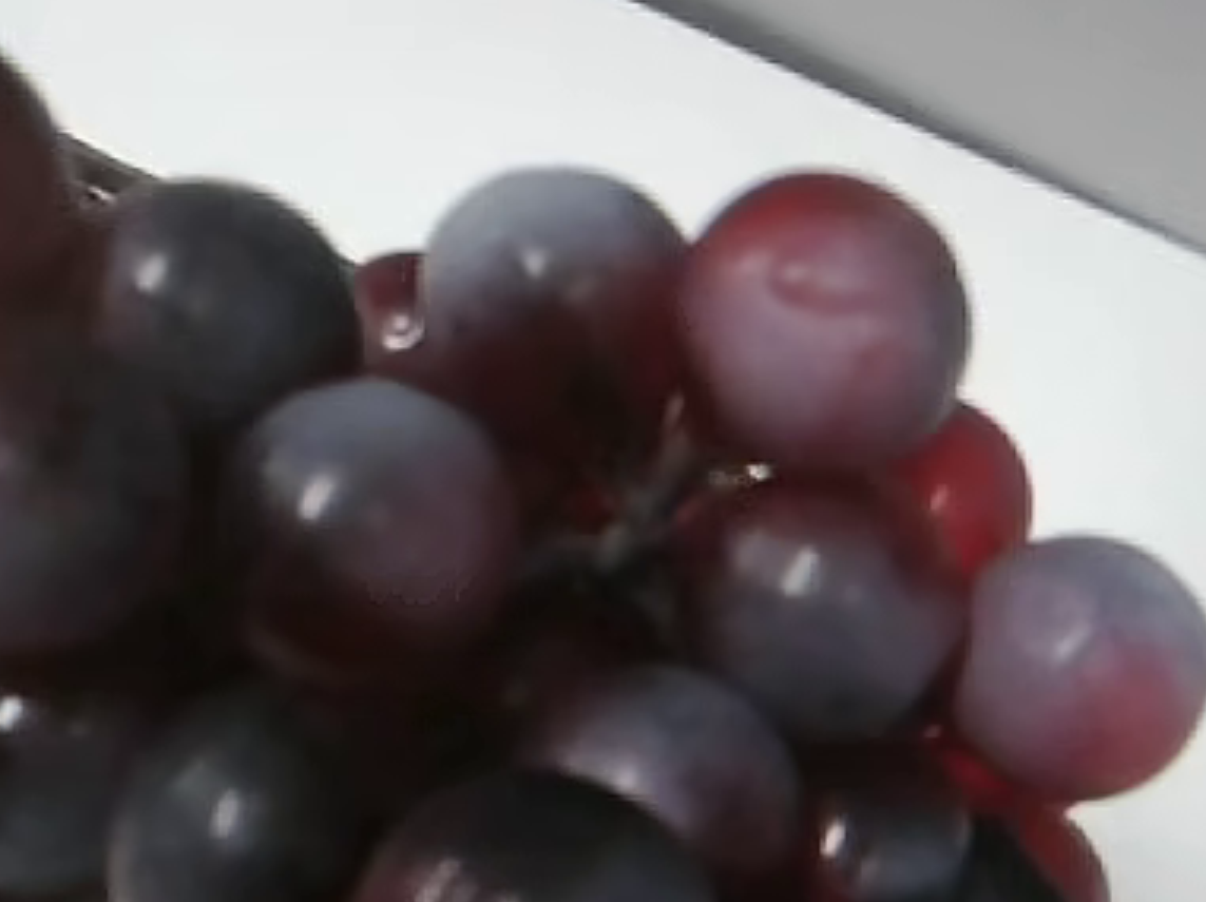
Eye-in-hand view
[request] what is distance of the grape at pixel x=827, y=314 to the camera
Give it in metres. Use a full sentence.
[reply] The grape at pixel x=827, y=314 is at a depth of 0.099 m.
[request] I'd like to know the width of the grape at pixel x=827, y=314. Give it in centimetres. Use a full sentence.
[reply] Width-wise, the grape at pixel x=827, y=314 comes in at 1.9 cm.
